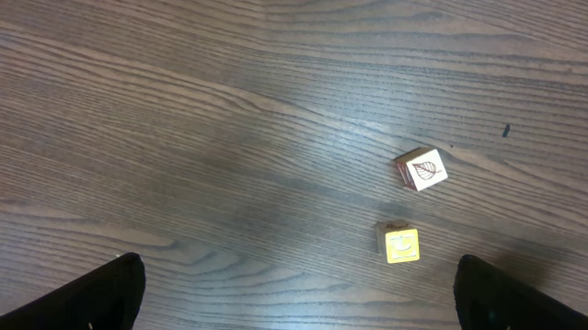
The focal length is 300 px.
Not the pixel distance, the real one: how far is the leaf block at (423, 169) from the surface at (378, 50) (cm)?
=> 12.2 cm
Estimate depth: the surface at (383, 194). I need it in cm.
=> 29.9 cm
Can you tell how far the surface at (378, 50) is from the camera (cm)?
=> 28.8 cm
camera to the leaf block at (423, 169) distance pls
I need it in cm.
=> 26.9 cm
What depth does the camera see the surface at (300, 13) at (cm)?
=> 28.4 cm
The surface at (302, 49) is it farther from camera than the surface at (42, 302)?
=> Yes
For this image, is the surface at (125, 223) less than 66 cm away from the camera?
=> Yes
How far from the camera would you say the surface at (351, 41) is (cm)?
=> 28.7 cm
